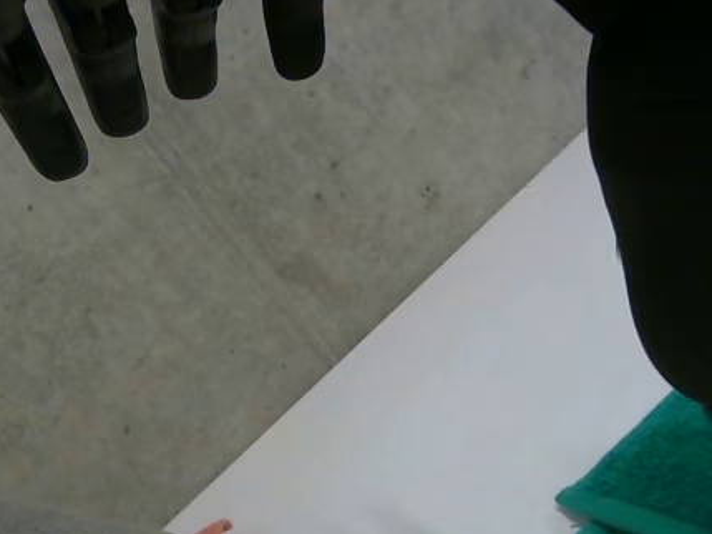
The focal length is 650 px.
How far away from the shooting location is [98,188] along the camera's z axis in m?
0.61

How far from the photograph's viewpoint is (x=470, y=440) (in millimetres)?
422

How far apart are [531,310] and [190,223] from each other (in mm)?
340

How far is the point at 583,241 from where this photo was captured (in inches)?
22.43

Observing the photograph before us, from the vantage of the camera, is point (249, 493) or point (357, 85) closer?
point (249, 493)

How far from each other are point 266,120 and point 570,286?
1.162ft

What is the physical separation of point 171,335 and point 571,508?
1.439 ft

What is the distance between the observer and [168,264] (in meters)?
0.64

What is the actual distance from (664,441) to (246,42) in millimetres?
557

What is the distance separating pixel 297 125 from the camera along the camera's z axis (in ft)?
2.30

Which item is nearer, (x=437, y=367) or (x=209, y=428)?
(x=437, y=367)

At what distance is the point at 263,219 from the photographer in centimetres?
68.2

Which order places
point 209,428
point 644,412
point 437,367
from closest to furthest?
point 644,412
point 437,367
point 209,428

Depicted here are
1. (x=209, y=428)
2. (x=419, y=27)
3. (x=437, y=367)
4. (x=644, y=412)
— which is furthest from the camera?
(x=419, y=27)

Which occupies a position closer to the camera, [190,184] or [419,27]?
[190,184]

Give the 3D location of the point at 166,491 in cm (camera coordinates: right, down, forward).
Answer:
(-19.0, 22.6, 62.7)

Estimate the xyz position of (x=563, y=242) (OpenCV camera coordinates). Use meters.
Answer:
(0.183, -0.020, 0.595)

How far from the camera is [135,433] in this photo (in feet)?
2.02

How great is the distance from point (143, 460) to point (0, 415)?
0.454 ft

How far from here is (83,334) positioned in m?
0.60

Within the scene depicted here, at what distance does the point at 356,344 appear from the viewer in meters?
0.72

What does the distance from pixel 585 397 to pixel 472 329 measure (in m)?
0.18

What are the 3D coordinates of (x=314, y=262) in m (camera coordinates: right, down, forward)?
(-0.045, -0.004, 0.704)
